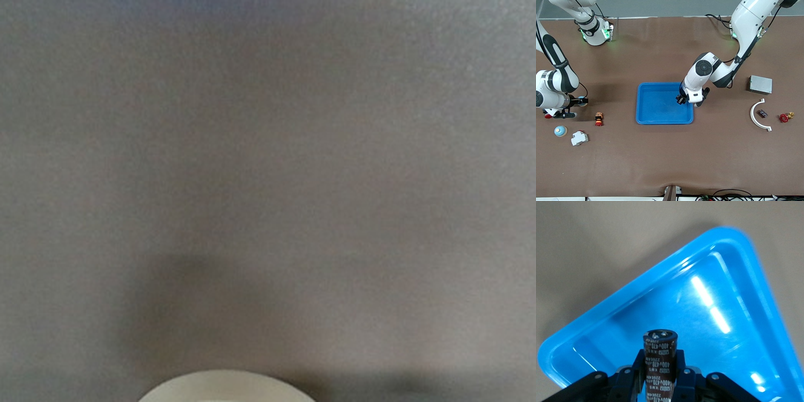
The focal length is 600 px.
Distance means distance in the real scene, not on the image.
What is the Euclidean distance between the spot at <402, 318> and the spot at <226, 155>? Round it. -> approx 2 inches
What is the Euclidean distance between the spot at <277, 278> and the spot at <338, 60>? Round it. -> approx 2 inches
What is the Euclidean distance between the spot at <77, 132> and the spot at <269, 396>? Round it. -> approx 3 inches
Depth reading at the spot at <277, 278>? Round it. -> Its depth is about 5 inches.
